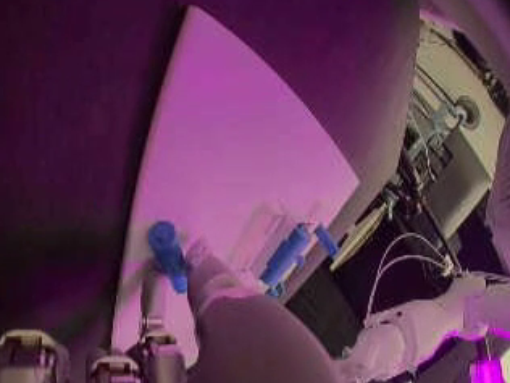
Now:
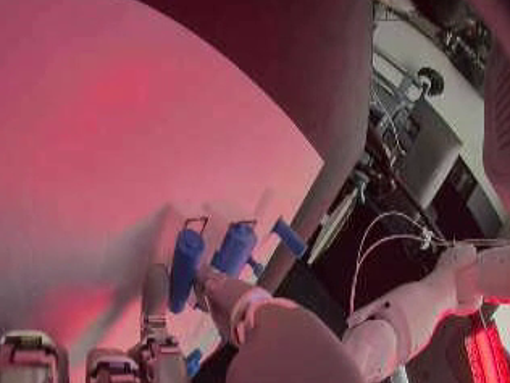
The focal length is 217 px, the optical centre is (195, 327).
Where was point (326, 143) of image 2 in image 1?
[363, 162]
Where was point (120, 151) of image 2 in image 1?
[257, 166]
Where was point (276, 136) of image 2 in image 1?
[331, 165]
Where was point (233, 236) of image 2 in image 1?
[297, 234]
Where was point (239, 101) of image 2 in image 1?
[317, 143]
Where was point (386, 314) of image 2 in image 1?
[398, 322]
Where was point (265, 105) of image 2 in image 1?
[329, 146]
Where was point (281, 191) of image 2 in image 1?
[325, 202]
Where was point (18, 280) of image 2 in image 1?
[183, 227]
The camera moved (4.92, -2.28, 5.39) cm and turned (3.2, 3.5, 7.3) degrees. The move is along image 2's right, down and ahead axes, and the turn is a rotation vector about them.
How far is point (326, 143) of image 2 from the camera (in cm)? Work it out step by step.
Match in image 1: (363, 162)
Lens distortion: too large to triangulate
Estimated depth ≈ 21.7 cm
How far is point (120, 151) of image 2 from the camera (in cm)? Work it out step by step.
Match in image 1: (257, 166)
Lens distortion: too large to triangulate
Estimated depth ≈ 6.9 cm
